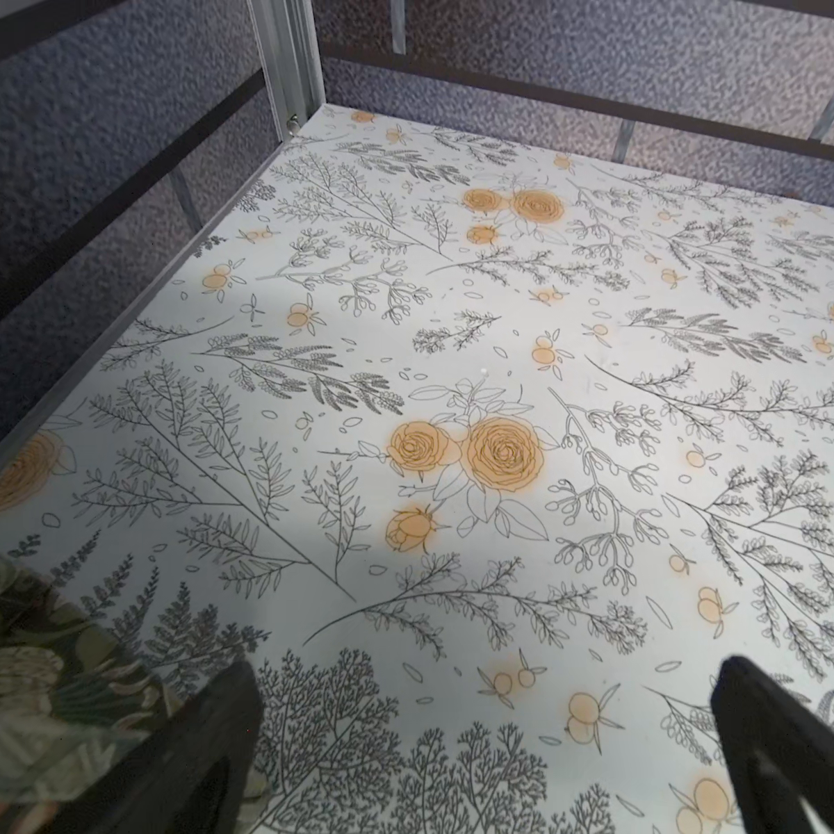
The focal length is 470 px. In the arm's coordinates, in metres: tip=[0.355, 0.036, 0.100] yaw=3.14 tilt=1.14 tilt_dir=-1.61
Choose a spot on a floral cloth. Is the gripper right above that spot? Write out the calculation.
Floral cloth: at (524, 429)
Where the gripper would land: (458, 734)
Gap right in the image ≈ 0.030 m
Gap up in the image ≈ 0.122 m
Image right, in the arm's axes = (cos(yaw), sin(yaw)) = (cos(3.14), sin(3.14)) = (-1.000, 0.002)
Image up, in the arm's axes = (-sin(yaw), cos(yaw)) = (-0.002, -1.000)
Move = gap right × image right + gap up × image up = 0.030 × (-1.000, 0.002) + 0.122 × (-0.002, -1.000) = (-0.030, -0.122) m
Goal = tip + move = (0.355, 0.036) + (-0.030, -0.122) = (0.325, -0.086) m
Distance to move = √((-0.030)² + (-0.122)²) = 0.126 m
Lined up (within 0.02 m)? 0.126 ≥ 0.02, so no
